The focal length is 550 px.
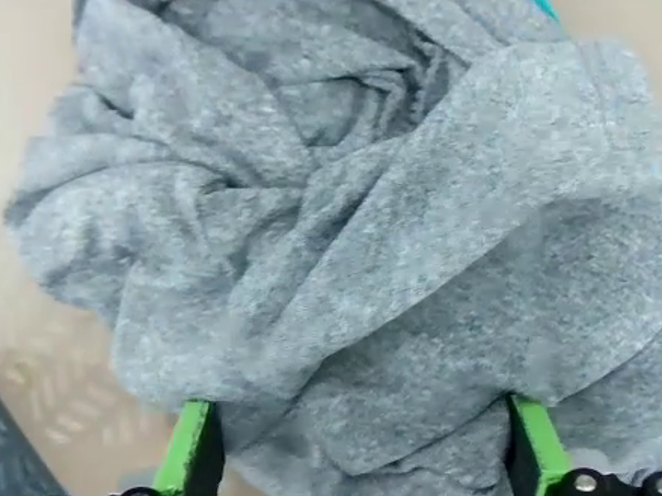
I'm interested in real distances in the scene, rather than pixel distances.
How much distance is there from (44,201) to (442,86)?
0.112 m

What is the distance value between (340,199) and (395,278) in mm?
22

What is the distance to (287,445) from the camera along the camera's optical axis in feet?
0.444

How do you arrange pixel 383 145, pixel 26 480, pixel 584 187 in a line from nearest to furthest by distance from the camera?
pixel 584 187 → pixel 383 145 → pixel 26 480

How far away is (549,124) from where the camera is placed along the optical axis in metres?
0.106

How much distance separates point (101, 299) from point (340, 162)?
7.8 centimetres

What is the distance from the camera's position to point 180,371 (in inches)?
4.98

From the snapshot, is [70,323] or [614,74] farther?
[70,323]

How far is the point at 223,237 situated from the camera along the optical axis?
0.126 meters

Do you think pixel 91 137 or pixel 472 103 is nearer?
pixel 472 103

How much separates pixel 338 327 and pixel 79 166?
0.083 m

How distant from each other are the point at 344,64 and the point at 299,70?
0.012 m

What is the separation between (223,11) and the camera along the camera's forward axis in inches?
5.50

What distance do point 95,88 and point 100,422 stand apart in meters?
0.149

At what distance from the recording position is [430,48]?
136 millimetres

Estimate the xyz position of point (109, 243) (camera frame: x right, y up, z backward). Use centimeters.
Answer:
(-5.7, 0.1, -13.2)

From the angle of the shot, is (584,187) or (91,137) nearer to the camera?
(584,187)

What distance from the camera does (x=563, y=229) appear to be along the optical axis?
13.1cm

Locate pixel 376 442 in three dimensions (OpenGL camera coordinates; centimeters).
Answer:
(1.1, -4.6, -12.4)

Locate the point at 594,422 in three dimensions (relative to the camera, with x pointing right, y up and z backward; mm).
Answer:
(71, -48, -132)

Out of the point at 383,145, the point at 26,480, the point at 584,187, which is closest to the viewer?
the point at 584,187

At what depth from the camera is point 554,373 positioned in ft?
0.415

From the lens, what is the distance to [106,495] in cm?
22.2
